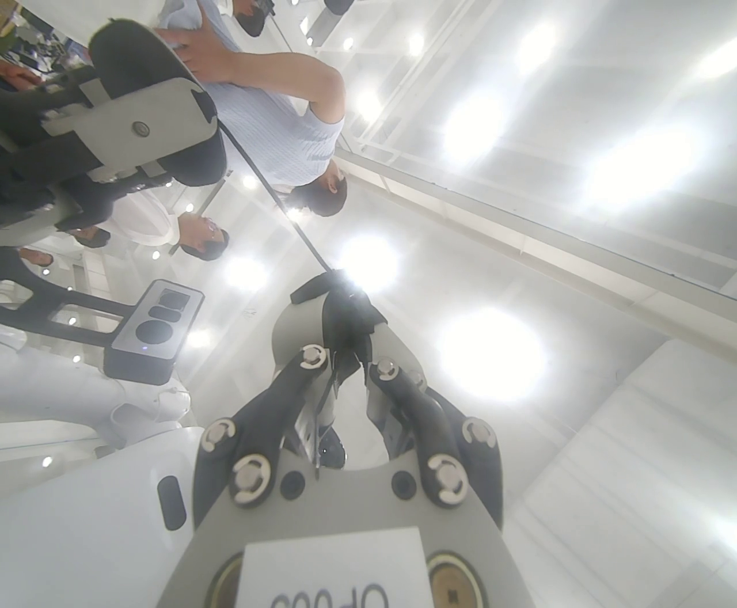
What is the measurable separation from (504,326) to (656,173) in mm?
2804

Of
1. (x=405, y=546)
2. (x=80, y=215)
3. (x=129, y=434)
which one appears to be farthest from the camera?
(x=129, y=434)

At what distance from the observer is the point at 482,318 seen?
15.599 feet

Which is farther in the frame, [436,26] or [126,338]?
[436,26]

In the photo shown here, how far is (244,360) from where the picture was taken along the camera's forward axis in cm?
495.8

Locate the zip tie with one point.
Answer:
(276, 197)

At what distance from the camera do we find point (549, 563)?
3.642 m

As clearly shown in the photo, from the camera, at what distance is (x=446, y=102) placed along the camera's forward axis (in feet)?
15.788

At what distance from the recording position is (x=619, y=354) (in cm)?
397.5

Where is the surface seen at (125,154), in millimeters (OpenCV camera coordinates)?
(-89, -57, 99)

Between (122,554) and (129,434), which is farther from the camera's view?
(129,434)

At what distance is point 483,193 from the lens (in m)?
4.597

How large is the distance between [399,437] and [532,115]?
228.06 inches

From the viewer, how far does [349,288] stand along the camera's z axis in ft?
0.405

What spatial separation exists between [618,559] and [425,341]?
12.147 ft

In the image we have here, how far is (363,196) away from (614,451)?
19.849ft

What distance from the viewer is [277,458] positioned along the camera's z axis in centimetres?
6.5

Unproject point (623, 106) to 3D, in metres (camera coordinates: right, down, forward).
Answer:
(3.694, -2.691, 3.523)
